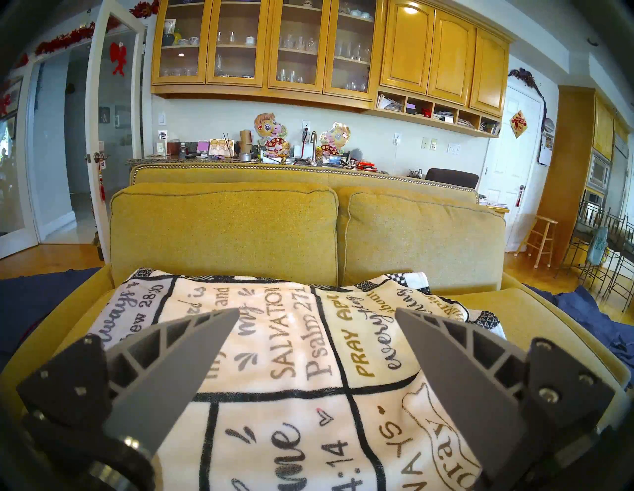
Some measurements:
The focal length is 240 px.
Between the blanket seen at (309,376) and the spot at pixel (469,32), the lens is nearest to the blanket seen at (309,376).
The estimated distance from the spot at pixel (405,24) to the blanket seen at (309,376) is 2.42 meters.
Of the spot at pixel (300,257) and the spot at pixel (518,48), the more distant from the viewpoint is the spot at pixel (518,48).
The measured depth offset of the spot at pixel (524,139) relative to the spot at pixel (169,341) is 2.35 meters.
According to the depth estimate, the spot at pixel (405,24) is 1.58 meters from the camera.
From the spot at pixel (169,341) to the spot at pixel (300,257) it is 0.57 meters.
